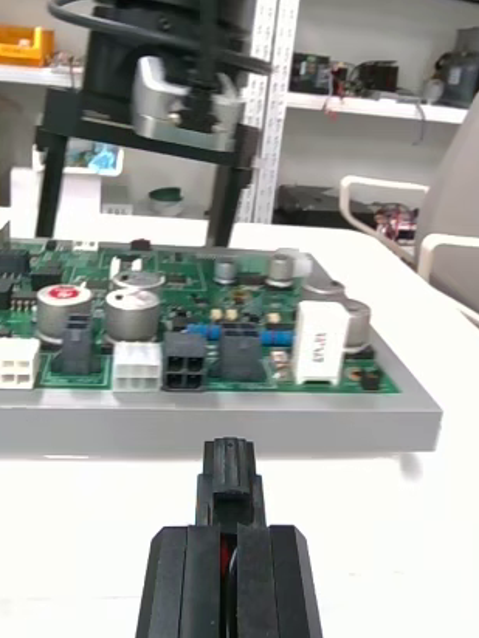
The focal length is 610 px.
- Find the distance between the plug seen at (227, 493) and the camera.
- About 0.12 meters
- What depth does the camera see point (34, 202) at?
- About 2.41 meters
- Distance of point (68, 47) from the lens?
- About 2.50 meters
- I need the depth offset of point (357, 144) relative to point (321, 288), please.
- About 2.62 meters
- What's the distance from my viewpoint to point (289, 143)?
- About 2.82 meters
